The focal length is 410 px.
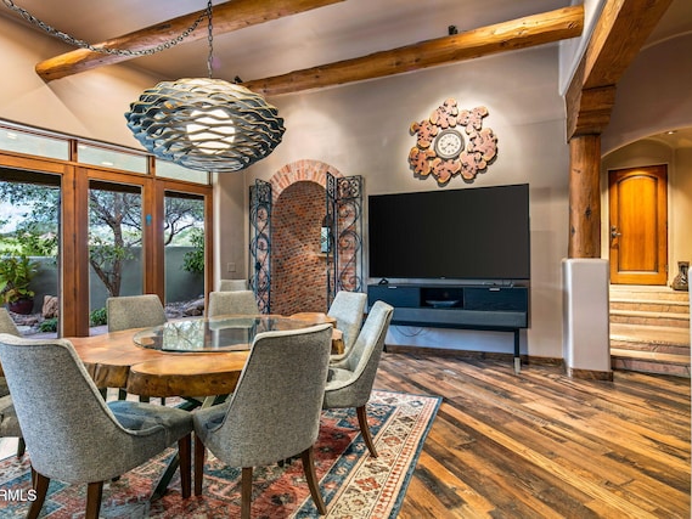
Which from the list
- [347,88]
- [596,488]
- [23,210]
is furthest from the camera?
[347,88]

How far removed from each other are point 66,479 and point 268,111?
204cm

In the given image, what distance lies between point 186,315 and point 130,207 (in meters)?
1.60

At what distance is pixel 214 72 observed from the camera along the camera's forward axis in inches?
198

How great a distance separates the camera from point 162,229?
5.16 m

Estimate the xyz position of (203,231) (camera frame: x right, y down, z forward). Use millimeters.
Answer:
(-1998, -392, 5767)

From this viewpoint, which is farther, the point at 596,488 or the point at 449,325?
the point at 449,325

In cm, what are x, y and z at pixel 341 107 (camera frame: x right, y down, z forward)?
(-7, -200, 545)

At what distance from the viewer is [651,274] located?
658cm

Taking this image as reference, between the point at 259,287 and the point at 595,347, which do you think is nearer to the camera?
the point at 595,347

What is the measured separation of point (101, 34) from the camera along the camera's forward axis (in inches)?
158

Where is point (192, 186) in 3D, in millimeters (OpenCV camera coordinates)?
(-2076, -987, 5562)

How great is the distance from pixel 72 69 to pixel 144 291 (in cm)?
243

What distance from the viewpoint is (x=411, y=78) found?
5.06m

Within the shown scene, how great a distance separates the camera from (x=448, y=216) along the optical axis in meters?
4.71

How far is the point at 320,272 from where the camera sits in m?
6.47

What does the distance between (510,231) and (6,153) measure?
4.97m

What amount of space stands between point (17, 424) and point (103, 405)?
791 millimetres

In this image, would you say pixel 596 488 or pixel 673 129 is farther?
pixel 673 129

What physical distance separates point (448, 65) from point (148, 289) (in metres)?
4.44

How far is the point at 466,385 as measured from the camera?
3.81 metres

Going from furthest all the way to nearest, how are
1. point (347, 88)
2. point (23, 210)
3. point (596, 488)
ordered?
point (347, 88) > point (23, 210) > point (596, 488)

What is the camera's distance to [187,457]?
1991 millimetres
